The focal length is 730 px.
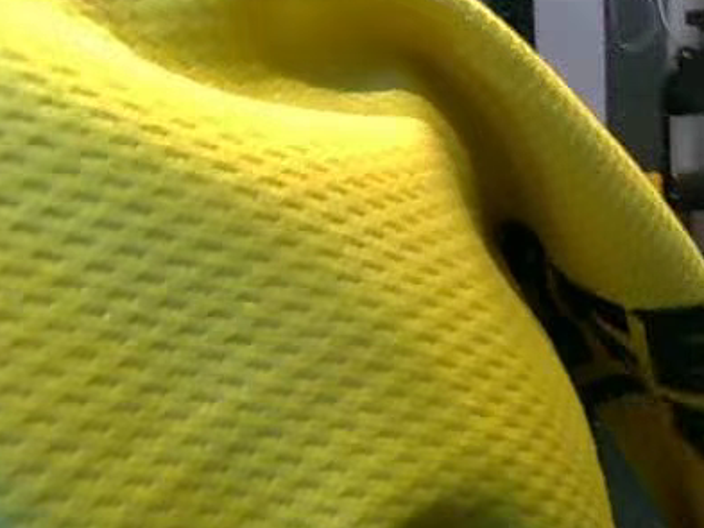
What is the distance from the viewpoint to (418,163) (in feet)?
0.20

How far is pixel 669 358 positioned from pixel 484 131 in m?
0.03

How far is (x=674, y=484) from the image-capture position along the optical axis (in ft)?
0.28

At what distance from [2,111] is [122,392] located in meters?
0.02

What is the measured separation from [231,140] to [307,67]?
0.01 meters

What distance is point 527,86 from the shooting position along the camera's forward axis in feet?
0.21

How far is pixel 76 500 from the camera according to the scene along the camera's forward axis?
0.182 feet

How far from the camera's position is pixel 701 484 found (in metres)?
0.08

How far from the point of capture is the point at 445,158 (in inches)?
2.50

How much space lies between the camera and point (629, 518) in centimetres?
7.1

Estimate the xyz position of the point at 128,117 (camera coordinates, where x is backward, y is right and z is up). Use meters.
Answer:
(-0.055, -0.017, 0.011)

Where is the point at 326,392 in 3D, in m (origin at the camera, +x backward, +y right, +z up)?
(-0.055, -0.002, -0.010)

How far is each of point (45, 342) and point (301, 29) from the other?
0.03 meters

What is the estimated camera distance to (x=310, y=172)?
5.6cm

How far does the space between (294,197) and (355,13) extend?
1.9 centimetres

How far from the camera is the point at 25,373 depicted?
0.06 meters

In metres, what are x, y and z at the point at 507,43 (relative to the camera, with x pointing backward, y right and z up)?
(-0.064, 0.014, 0.020)
